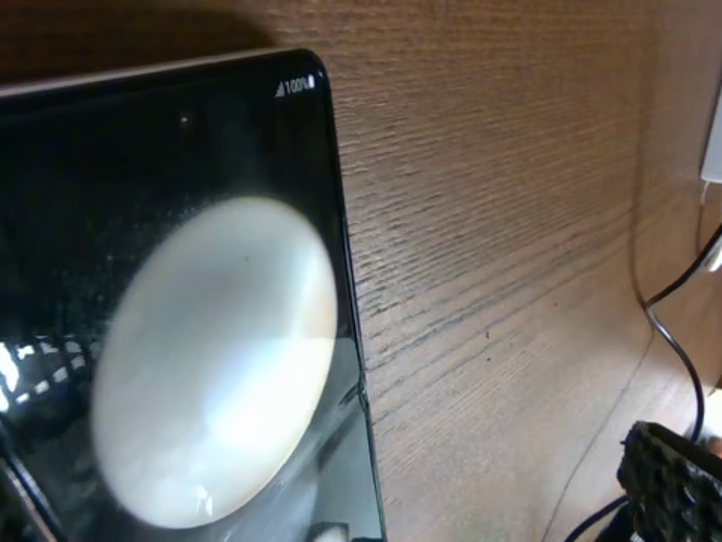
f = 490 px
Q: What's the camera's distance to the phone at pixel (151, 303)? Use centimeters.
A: 7.6 cm
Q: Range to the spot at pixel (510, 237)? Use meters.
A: 0.164 m
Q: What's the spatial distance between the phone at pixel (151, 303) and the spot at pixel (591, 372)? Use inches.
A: 9.9 in
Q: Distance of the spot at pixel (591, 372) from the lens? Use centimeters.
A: 26.3 cm
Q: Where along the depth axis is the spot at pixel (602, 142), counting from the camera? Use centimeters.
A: 19.1 cm
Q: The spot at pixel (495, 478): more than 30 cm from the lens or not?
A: no
